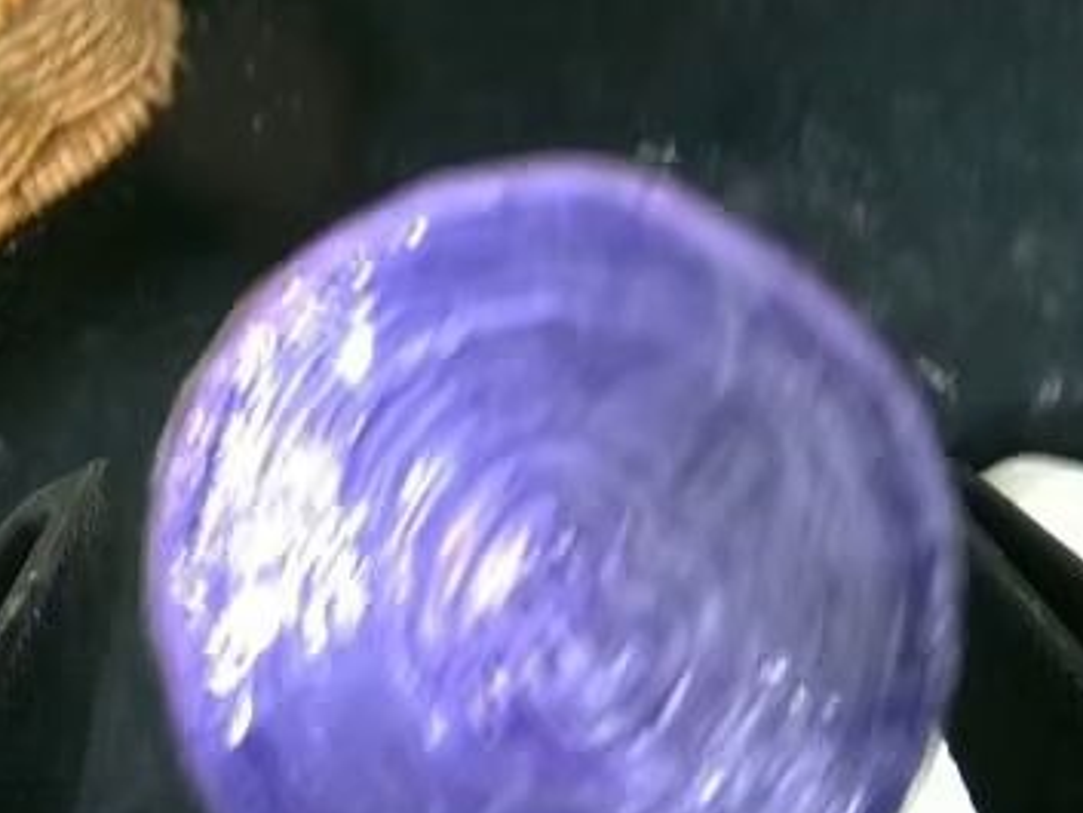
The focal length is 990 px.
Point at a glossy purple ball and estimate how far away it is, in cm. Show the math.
Position in the image: (556, 566)
Endpoints: (190, 389), (919, 762)
Size in pixels = √((919 − 190)² + (762 − 389)²) = 819 px
True size ≈ 6.0 cm
Depth = focal length × true size ÷ size in pixels = 990 × 6.0 ÷ 819 = 7.3 cm
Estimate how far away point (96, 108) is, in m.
0.159
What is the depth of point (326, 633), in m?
0.071
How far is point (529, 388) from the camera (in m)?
0.069
